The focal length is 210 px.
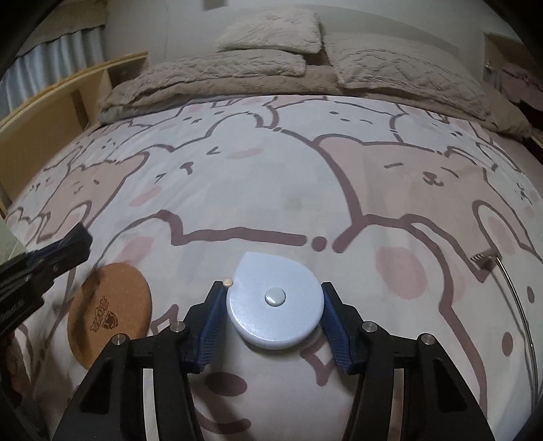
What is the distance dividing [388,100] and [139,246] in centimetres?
68.9

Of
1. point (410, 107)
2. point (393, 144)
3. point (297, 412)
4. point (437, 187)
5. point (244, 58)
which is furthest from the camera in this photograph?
point (244, 58)

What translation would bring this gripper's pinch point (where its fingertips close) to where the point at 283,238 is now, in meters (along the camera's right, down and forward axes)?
(0.006, -0.033, 0.028)

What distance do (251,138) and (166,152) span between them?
0.147 meters

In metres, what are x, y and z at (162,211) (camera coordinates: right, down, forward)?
(-0.114, -0.023, 0.193)

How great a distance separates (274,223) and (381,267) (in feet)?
0.293

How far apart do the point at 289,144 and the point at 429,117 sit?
0.454 meters

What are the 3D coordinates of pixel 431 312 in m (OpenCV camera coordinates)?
(0.104, 0.052, 0.103)

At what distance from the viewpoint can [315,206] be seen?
0.588ft

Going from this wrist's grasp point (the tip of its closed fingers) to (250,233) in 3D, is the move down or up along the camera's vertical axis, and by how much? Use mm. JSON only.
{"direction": "up", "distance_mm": 37}

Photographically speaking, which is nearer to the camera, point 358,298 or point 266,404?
point 266,404

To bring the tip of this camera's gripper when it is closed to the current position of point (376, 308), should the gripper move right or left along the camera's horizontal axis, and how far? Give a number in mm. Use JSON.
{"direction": "right", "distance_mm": 62}

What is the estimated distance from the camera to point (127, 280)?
130 millimetres

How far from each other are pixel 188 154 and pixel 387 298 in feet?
0.991

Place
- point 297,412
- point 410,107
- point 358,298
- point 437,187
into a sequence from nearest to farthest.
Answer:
point 297,412
point 358,298
point 437,187
point 410,107

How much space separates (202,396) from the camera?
0.274 ft

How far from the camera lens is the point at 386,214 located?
16.8cm

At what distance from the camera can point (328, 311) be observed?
96mm

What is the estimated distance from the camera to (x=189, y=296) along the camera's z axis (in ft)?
0.419

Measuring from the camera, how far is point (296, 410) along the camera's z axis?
7.7 centimetres

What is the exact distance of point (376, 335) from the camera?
0.068 m

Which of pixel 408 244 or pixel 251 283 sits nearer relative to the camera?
pixel 251 283

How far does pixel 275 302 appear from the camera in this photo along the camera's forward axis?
0.100m

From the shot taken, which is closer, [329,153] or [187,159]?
[329,153]

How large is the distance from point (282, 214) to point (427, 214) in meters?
0.143

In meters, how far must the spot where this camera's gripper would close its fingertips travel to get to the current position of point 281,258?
0.025

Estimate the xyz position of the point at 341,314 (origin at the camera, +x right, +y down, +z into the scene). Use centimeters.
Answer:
(3.1, 3.7, 8.7)
